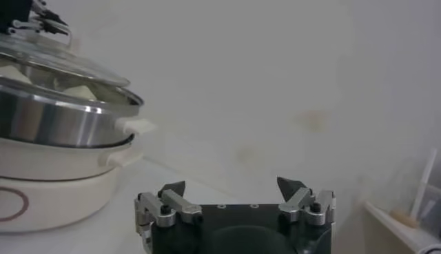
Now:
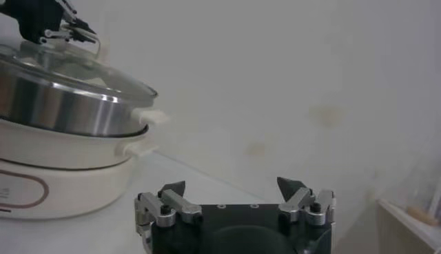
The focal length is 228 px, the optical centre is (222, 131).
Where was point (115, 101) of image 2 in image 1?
[99, 112]
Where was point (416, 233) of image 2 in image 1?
[398, 236]
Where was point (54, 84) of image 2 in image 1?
[34, 96]
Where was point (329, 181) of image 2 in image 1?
[316, 186]
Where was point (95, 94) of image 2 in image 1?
[78, 106]
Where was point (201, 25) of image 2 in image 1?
[189, 33]
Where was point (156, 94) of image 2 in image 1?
[141, 102]
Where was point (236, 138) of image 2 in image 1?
[224, 144]
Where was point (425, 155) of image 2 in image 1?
[407, 159]
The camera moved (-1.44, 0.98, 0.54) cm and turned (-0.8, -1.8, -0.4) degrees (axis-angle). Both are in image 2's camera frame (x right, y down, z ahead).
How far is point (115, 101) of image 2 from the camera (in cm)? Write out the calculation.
Same point in image 1: (99, 112)
Lens distortion: small
Without the rotation = (99, 112) rotated by (0.8, 1.8, 0.4) degrees = (108, 108)
Parallax in x = 108 - 115 = -7 px, too small to triangulate
Depth by eye: about 33.0 cm
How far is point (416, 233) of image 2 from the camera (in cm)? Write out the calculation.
Same point in image 1: (398, 236)
Lens distortion: small
Without the rotation = (398, 236) rotated by (0.8, 1.8, 0.4) degrees = (408, 236)
Parallax in x = 408 - 416 = -8 px, too small to triangulate
Depth by eye: about 51.0 cm
